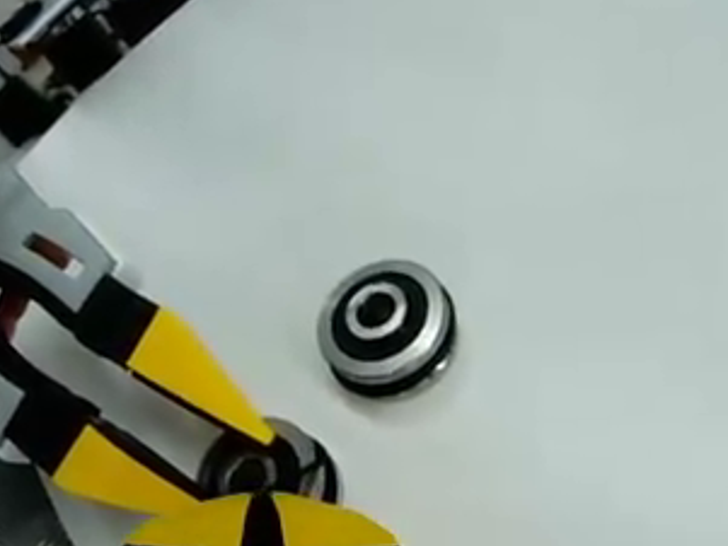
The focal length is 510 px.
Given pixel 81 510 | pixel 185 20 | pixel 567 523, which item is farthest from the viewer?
pixel 185 20

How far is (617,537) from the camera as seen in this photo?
10.9 cm

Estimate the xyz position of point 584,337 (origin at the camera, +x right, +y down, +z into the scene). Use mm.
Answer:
(68, 20, 147)

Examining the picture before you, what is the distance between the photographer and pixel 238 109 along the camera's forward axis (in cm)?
31.6

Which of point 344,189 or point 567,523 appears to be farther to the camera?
point 344,189

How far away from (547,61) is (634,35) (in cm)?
5.3

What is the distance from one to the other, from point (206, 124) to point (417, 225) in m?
0.20

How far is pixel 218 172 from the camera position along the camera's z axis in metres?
0.28

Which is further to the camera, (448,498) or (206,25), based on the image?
(206,25)

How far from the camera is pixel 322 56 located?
0.32 meters

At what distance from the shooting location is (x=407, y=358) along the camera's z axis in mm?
146

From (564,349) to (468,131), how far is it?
0.371 feet

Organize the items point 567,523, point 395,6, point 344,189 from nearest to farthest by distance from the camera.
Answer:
1. point 567,523
2. point 344,189
3. point 395,6

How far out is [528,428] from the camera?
0.451 ft

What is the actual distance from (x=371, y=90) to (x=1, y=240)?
0.20m

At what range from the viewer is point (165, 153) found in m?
0.32

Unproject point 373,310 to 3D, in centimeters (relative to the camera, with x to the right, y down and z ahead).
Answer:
(0.3, 1.2, 15.8)

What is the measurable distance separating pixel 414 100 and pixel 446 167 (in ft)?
0.19

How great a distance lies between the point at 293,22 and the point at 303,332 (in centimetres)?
29.3

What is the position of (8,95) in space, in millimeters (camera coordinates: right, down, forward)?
(-2239, -1144, 2553)

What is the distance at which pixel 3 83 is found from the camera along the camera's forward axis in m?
2.53

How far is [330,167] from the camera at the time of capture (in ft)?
0.79
